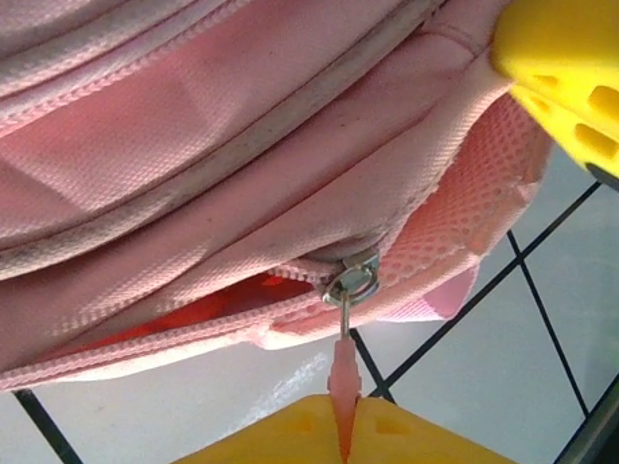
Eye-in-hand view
pixel (172, 277) depth value ... 10.0 cm
sensor-to-pixel (440, 27) distance ... 11.2 cm
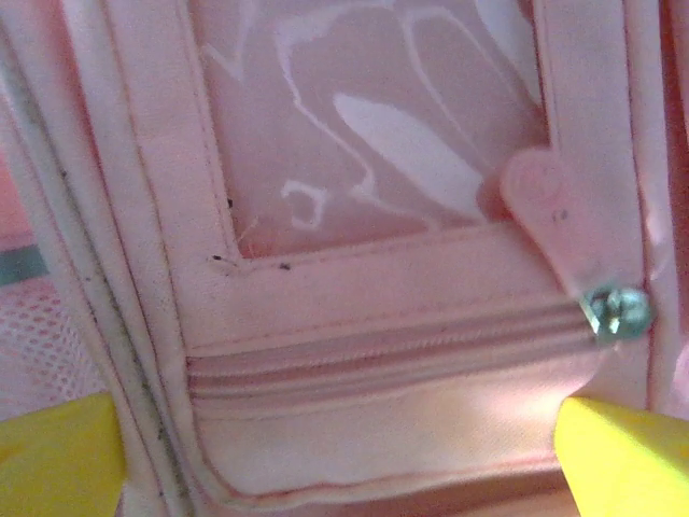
pixel (299, 115) depth value ... 8.7 cm
sensor-to-pixel (255, 352) distance ... 8.7 cm
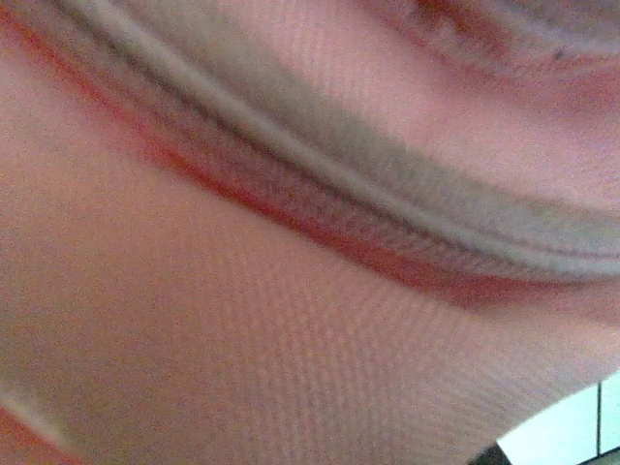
pixel (555, 420) depth value ... 23.9 cm
sensor-to-pixel (583, 417) distance ... 25.0 cm
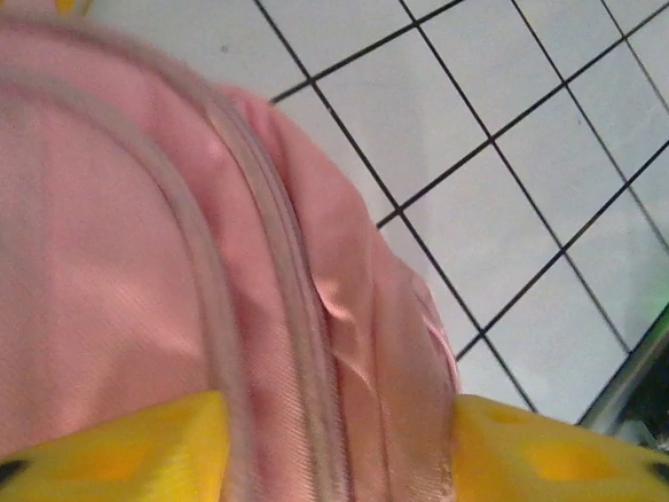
pixel (604, 72) depth value ... 39.2 cm
sensor-to-pixel (446, 103) distance ... 32.3 cm
